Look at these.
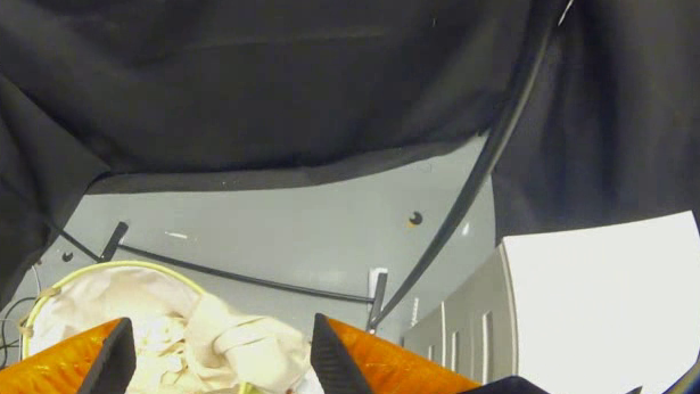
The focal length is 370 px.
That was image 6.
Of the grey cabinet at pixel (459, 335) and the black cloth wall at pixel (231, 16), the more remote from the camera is the black cloth wall.
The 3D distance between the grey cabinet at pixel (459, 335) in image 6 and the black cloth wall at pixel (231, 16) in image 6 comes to thirty-five inches.
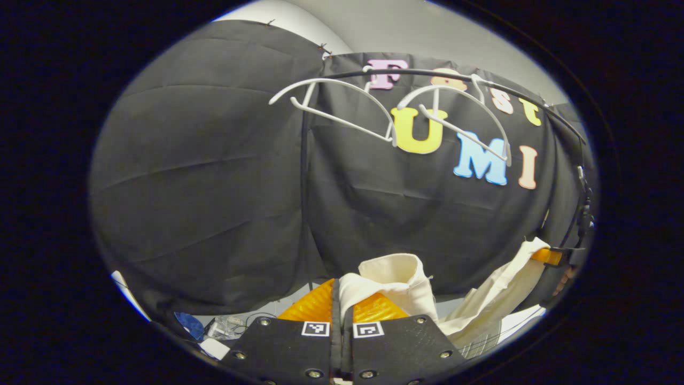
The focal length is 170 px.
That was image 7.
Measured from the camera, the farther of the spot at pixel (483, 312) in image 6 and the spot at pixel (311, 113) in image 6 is the spot at pixel (311, 113) in image 6.
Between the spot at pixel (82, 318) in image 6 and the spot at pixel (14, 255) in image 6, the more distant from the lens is the spot at pixel (14, 255) in image 6.
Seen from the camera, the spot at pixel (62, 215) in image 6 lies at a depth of forty inches.
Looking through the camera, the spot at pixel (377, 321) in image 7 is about three inches away.
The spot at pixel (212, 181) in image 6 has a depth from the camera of forty-five inches.
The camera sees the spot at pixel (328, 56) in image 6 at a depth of thirty-four inches.
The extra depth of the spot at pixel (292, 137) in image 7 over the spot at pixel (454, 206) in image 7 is five inches.
